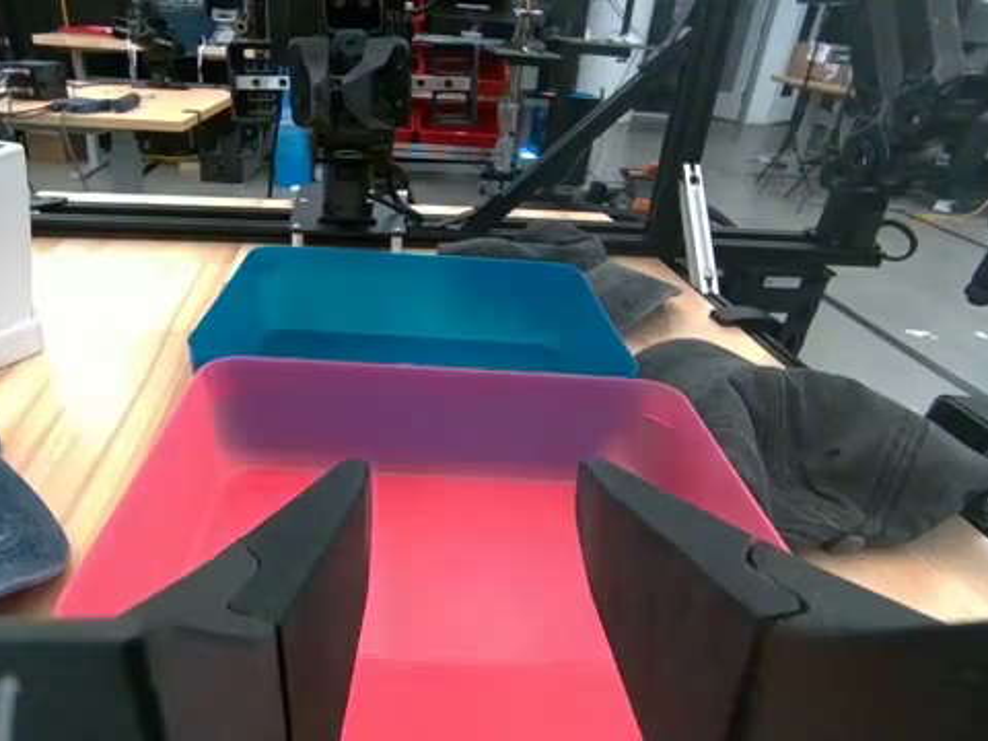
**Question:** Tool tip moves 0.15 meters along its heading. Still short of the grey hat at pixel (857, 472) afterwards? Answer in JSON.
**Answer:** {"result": true}

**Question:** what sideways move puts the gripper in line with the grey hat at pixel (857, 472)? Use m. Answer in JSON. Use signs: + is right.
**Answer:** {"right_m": 0.236}

